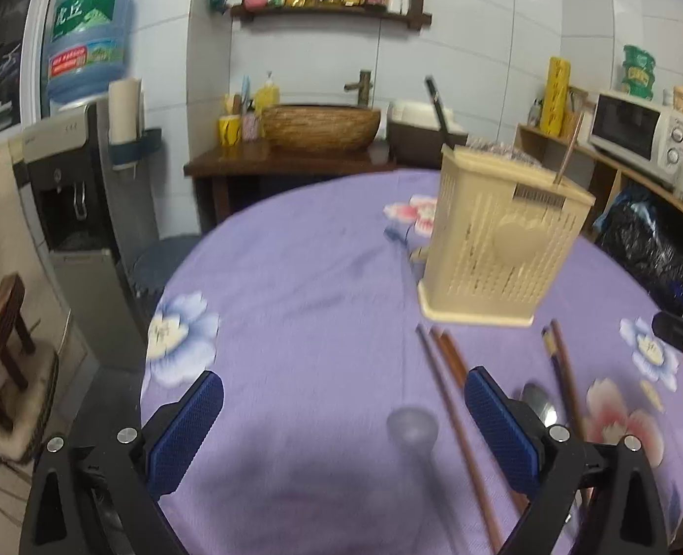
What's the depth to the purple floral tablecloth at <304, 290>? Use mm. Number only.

310

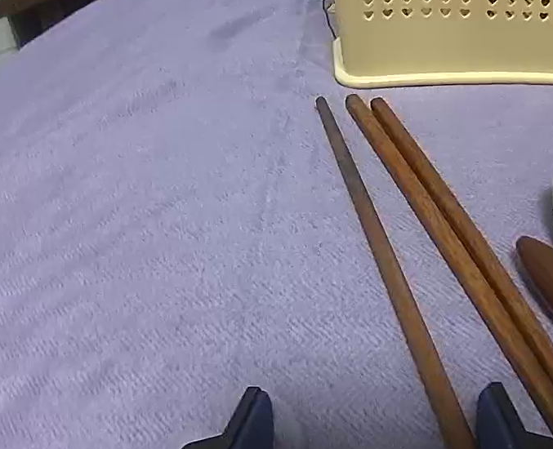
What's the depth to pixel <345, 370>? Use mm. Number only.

132

